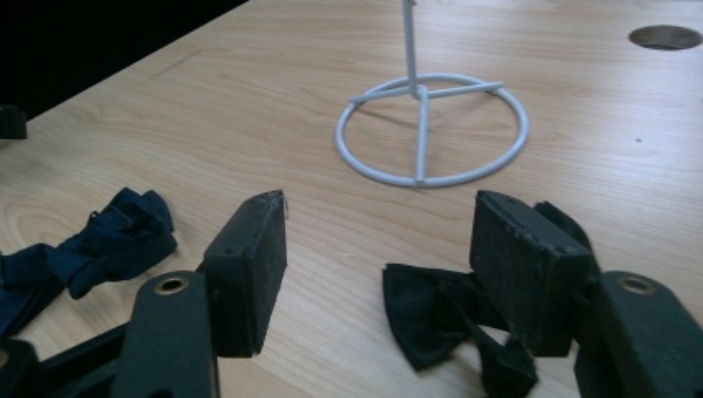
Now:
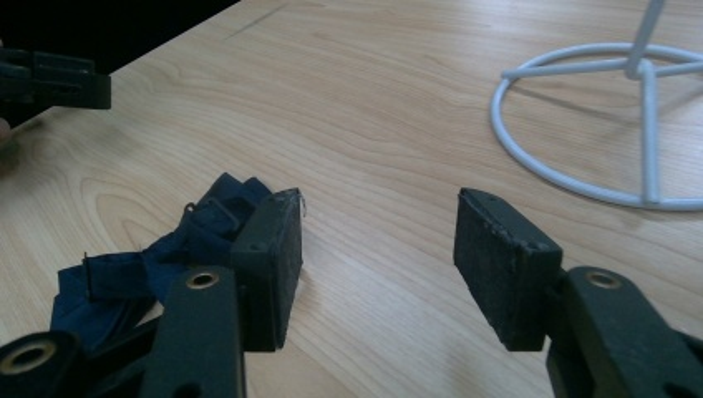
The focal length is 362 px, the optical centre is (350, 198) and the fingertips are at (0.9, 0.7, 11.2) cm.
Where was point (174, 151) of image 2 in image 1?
[90, 176]
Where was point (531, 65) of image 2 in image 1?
[371, 92]
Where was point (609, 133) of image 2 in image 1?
[413, 138]
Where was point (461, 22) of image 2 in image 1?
[334, 60]
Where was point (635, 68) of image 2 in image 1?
[416, 92]
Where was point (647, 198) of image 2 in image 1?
[416, 179]
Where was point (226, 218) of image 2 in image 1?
[122, 219]
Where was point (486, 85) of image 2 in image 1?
[339, 108]
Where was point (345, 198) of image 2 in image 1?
[220, 199]
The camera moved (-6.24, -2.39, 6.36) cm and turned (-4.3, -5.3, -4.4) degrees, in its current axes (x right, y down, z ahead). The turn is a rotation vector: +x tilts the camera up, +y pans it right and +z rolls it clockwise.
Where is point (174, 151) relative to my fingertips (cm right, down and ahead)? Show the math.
Match in image 1: (90, 176)
Lens distortion: small, but there's too little parallax to triangulate reliably
Estimated depth ≈ 24.8 cm
Right of the camera = (x - centre x) * depth / focal length = (174 - 350) * 24.8 / 362 = -12.1 cm
Down from the camera = (y - centre y) * depth / focal length = (151 - 198) * 24.8 / 362 = -3.2 cm
From the fingertips = (right, down, depth) - fingertips = (-12.1, -3.2, 24.8) - (0.9, 0.7, 11.2) = (-13.0, -3.9, 13.6) cm
If I closed now, would that point be between the fingertips? no
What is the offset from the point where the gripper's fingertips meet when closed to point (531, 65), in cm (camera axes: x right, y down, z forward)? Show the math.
Match in image 1: (371, 92)
Lens distortion: small
Corrected for the turn = (371, 92) rotated by (4.3, 5.3, 4.4) degrees = (415, 64)
Shift in x = 415 - 531 = -116 px
Pixels from centre = 415 - 350 = 65 px
Depth = (focal length * move right - pixels from centre * move ahead) / shift = (362 * (-6.24) - 65 * 6.36) / (-116) = (-2258.88 - 413.4) / (-116) = -2672.28 / (-116) = 23.0 cm
Right of the camera = (x - centre x) * depth / focal length = (531 - 350) * 23.0 / 362 = 11.5 cm
Down from the camera = (y - centre y) * depth / focal length = (65 - 198) * 23.0 / 362 = -8.5 cm
From the fingertips = (right, down, depth) - fingertips = (11.5, -8.5, 23.0) - (0.9, 0.7, 11.2) = (10.6, -9.2, 11.8) cm
If I closed now, would that point be between the fingertips? no
